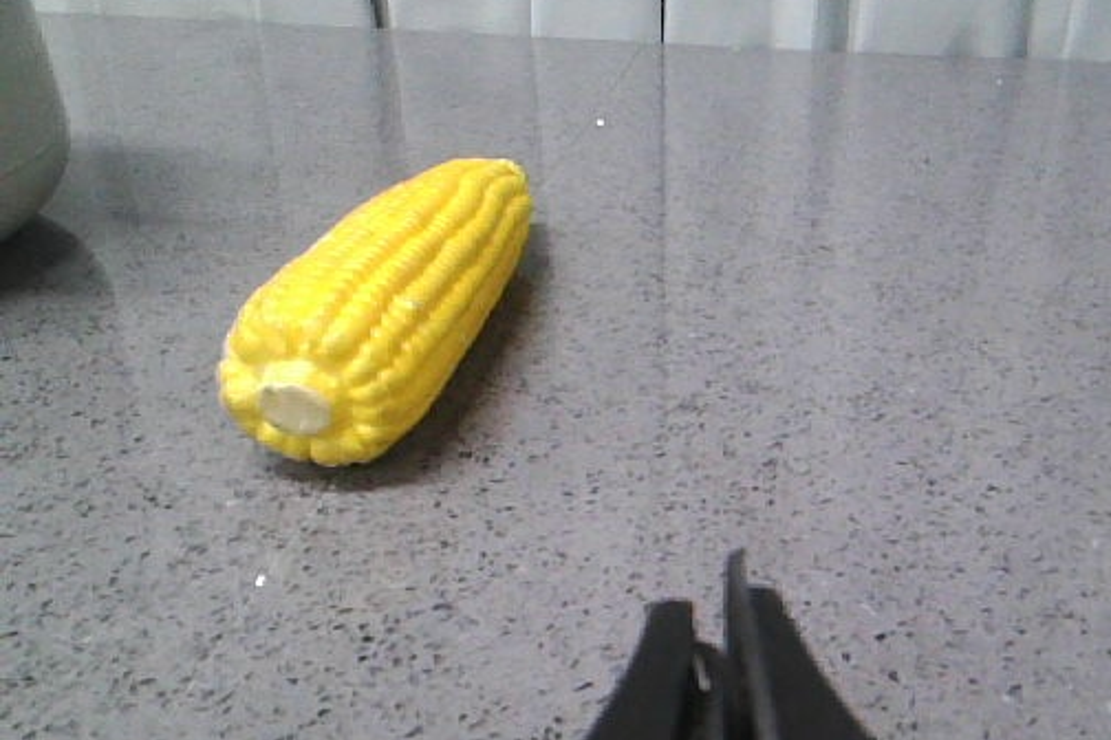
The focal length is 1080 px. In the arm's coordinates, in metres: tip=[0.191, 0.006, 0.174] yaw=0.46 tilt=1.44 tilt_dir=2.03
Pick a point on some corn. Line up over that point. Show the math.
Corn: pixel (349, 342)
Going straight down, the gripper lands: below the picture
Error right in the picture ≈ -0.086 m
Error up in the picture ≈ 0.143 m
Picture right, in the arm's axes = (cos(yaw), sin(yaw)) = (cos(0.46), sin(0.46)) = (0.896, 0.444)
Picture up, in the arm's axes = (-sin(yaw), cos(yaw)) = (-0.444, 0.896)
Move = error right × picture right + error up × picture up = -0.086 × (0.896, 0.444) + 0.143 × (-0.444, 0.896) = (-0.141, 0.090) m
New position = tip + move = (0.191, 0.006) + (-0.141, 0.090) = (0.050, 0.096) m
Length of the move = √((-0.141)² + 0.090²) = 0.167 m
Already lined up (within 0.02 m)? 0.167 ≥ 0.02, so no
